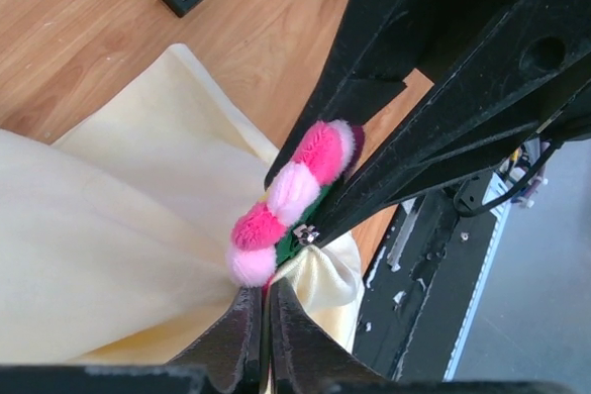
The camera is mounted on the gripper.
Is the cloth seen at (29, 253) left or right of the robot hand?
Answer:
left
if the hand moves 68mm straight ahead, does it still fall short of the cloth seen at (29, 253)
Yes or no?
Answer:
no
